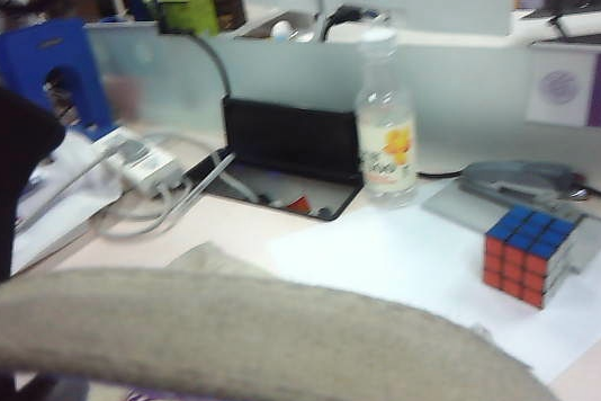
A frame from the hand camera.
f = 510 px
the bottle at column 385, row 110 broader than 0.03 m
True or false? True
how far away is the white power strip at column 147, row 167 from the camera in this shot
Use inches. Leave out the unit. 26.9
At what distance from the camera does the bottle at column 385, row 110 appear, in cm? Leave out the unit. 55.1
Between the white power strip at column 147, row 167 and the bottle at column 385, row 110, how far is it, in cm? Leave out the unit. 33.4
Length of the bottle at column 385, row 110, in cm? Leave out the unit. 20.9
